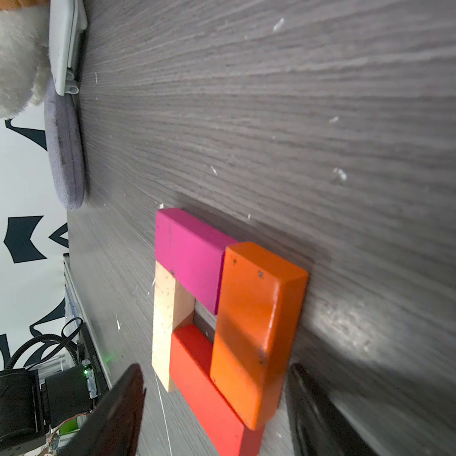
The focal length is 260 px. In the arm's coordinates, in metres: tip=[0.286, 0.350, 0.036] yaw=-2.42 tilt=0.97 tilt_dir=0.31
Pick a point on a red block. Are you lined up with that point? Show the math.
Red block: pixel (234, 439)
Going straight down, the gripper lands at: (236, 367)
Error right in the image: about -0.002 m
Error up in the image: about -0.031 m
Image right, in the arm's axes = (cos(yaw), sin(yaw)) = (cos(-2.42), sin(-2.42)) = (-0.751, -0.661)
Image up, in the arm's axes = (-sin(yaw), cos(yaw)) = (0.661, -0.751)
Move = error right * image right + error up * image up = -0.002 * (-0.751, -0.661) + (-0.031) * (0.661, -0.751) = (-0.019, 0.025) m
New position = tip + move = (0.286, 0.350) + (-0.019, 0.025) = (0.267, 0.375) m
Length of the move = sqrt((-0.019)^2 + 0.025^2) = 0.031 m
Lined up (within 0.02 m)? 0.031 >= 0.02, so no
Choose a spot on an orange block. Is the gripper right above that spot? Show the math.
Orange block: pixel (262, 284)
Going straight down, the gripper lands at: (236, 367)
Error right in the image: about 0.013 m
Error up in the image: about 0.036 m
Image right, in the arm's axes = (cos(yaw), sin(yaw)) = (cos(-2.42), sin(-2.42)) = (-0.751, -0.661)
Image up, in the arm's axes = (-sin(yaw), cos(yaw)) = (0.661, -0.751)
Move = error right * image right + error up * image up = 0.013 * (-0.751, -0.661) + 0.036 * (0.661, -0.751) = (0.014, -0.036) m
New position = tip + move = (0.286, 0.350) + (0.014, -0.036) = (0.300, 0.314) m
Length of the move = sqrt(0.014^2 + (-0.036)^2) = 0.039 m
Lined up (within 0.02 m)? 0.039 >= 0.02, so no
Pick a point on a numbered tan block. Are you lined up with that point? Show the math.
Numbered tan block: pixel (173, 298)
Going straight down, the gripper lands at: (236, 367)
Error right in the image: about -0.052 m
Error up in the image: about 0.011 m
Image right, in the arm's axes = (cos(yaw), sin(yaw)) = (cos(-2.42), sin(-2.42)) = (-0.751, -0.661)
Image up, in the arm's axes = (-sin(yaw), cos(yaw)) = (0.661, -0.751)
Move = error right * image right + error up * image up = -0.052 * (-0.751, -0.661) + 0.011 * (0.661, -0.751) = (0.046, 0.026) m
New position = tip + move = (0.286, 0.350) + (0.046, 0.026) = (0.332, 0.376) m
Length of the move = sqrt(0.046^2 + 0.026^2) = 0.053 m
Lined up (within 0.02 m)? 0.053 >= 0.02, so no
